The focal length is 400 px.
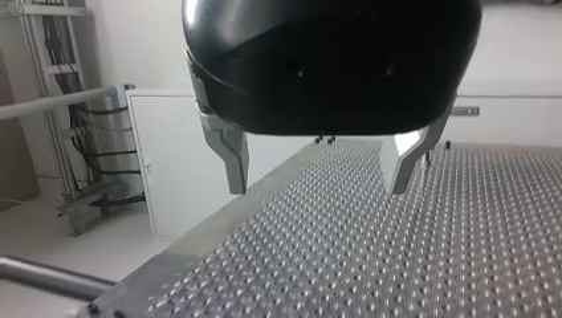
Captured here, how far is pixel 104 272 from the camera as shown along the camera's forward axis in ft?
5.65

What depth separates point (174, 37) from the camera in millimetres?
1839

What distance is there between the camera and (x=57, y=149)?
6.502 feet

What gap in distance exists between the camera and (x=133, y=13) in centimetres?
187.1

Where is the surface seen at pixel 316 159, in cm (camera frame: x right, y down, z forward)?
(5.8, -2.3, 77.0)

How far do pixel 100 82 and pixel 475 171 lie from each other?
1926 millimetres

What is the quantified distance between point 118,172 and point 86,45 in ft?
2.15

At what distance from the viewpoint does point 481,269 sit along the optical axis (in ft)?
1.29

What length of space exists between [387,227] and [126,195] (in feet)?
6.54

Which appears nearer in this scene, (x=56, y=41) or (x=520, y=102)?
(x=520, y=102)

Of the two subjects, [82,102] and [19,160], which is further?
[19,160]

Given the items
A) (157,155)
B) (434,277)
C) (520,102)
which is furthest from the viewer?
(157,155)

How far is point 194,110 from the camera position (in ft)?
5.32

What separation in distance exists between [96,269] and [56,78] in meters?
0.92

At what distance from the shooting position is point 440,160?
725mm

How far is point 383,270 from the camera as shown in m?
0.40

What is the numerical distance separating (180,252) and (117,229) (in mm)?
1812

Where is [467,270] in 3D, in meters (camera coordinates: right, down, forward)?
(0.176, 0.096, 0.392)

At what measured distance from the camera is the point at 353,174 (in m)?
0.68

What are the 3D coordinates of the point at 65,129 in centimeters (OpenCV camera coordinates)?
(-110.4, -21.3, 203.0)

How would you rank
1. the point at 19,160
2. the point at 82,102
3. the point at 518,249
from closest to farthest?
1. the point at 518,249
2. the point at 82,102
3. the point at 19,160

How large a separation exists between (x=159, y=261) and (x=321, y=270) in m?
0.17

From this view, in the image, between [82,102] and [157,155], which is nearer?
[157,155]
